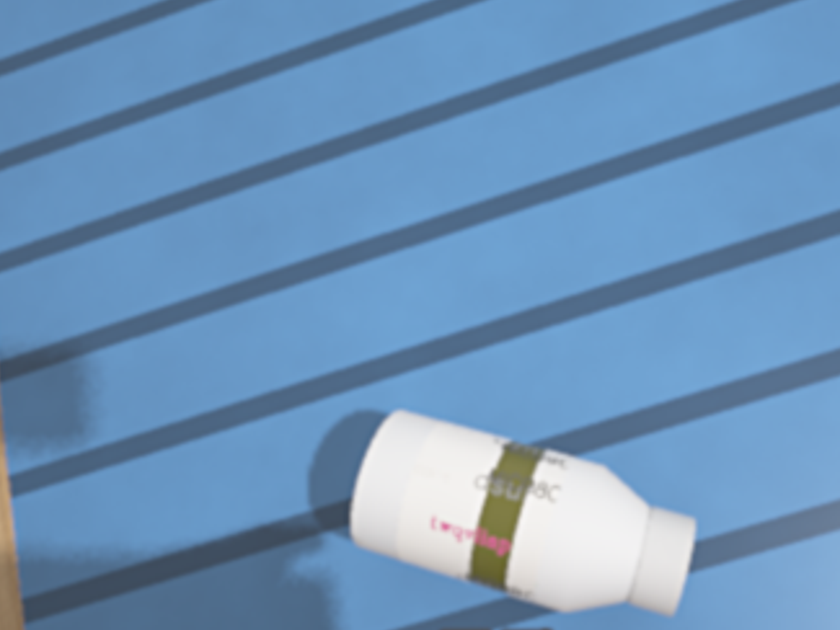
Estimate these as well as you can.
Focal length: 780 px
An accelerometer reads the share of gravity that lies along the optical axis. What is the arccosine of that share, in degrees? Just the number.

22

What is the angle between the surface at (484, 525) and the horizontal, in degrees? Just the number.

13

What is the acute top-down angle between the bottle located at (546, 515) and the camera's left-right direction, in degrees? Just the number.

18

